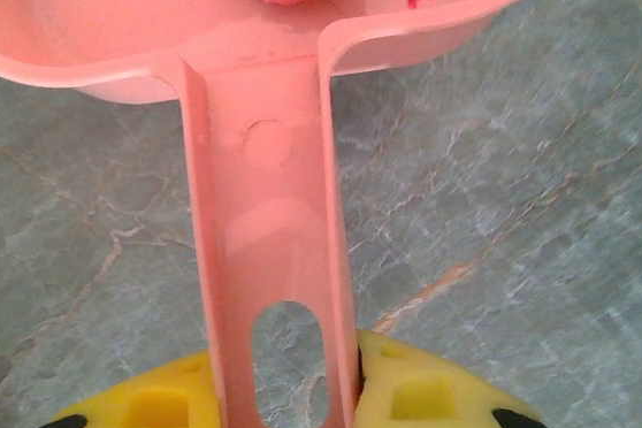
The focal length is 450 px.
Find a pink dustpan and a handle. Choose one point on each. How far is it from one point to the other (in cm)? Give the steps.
Pink dustpan: pixel (113, 8), depth ≈ 11.7 cm
Handle: pixel (267, 212), depth ≈ 8.3 cm
Gap across the image ≈ 6.6 cm
Depth gap = 11.7 - 8.3 = 3.4 cm
Distance = √(gap across the image² + depth gap²) = √(6.6² + 3.4²) = 7.4 cm
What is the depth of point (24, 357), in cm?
18.1
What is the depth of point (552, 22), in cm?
16.7
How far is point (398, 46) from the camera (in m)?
0.08
